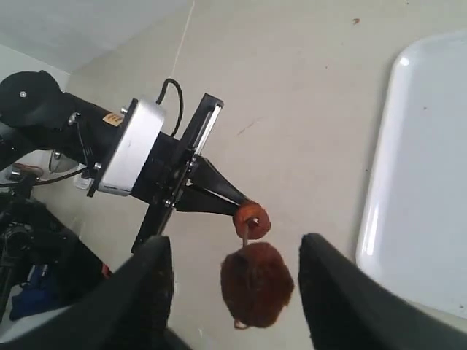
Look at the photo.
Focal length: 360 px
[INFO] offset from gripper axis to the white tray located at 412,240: 17.1 centimeters to the right, then 11.7 centimeters down
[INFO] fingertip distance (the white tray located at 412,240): 28.3 centimeters
